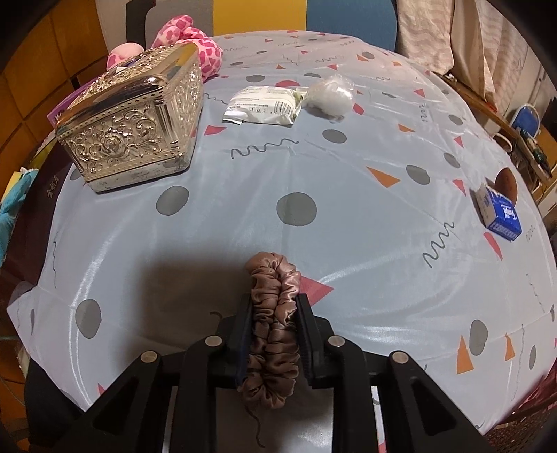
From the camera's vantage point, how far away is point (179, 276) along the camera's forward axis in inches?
5.17

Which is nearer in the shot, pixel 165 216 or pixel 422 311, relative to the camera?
pixel 422 311

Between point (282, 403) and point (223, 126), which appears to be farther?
point (223, 126)

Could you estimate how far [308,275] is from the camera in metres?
0.13

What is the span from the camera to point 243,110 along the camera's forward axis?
20.4cm

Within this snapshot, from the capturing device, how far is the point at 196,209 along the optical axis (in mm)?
157

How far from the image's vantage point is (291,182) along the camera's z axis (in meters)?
0.17

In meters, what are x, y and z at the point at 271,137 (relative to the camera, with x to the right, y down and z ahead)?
(-0.002, -0.108, 0.200)

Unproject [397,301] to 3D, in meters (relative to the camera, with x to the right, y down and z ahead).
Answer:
(0.082, 0.039, 0.121)

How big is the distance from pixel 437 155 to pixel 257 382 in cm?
30.9

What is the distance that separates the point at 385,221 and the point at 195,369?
0.16 metres

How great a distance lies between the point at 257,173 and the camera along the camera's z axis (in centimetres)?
17.5

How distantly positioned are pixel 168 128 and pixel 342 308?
0.18 m

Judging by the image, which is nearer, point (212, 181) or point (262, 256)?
point (262, 256)

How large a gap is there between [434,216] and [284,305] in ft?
0.54

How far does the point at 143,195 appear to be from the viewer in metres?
0.17

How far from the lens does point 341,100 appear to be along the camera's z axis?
0.621 feet

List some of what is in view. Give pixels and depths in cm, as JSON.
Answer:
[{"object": "counter", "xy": [348, 174], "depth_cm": 17.7}, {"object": "silver box", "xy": [136, 122], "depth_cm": 11.6}, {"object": "brown scrunchie", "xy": [273, 331], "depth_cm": 9.8}]
